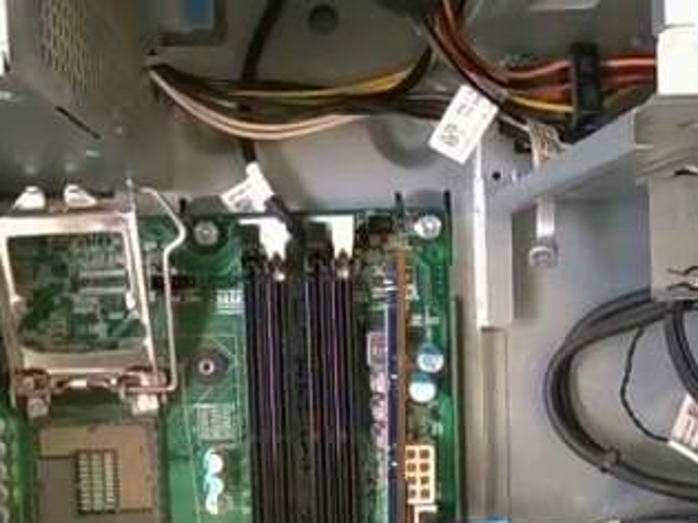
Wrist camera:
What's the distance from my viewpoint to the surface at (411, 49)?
29.9 centimetres
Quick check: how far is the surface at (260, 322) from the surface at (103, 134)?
9.2 centimetres
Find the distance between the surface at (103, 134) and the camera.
20.6 centimetres
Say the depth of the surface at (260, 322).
27.8 centimetres
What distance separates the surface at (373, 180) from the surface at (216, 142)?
5.4 centimetres
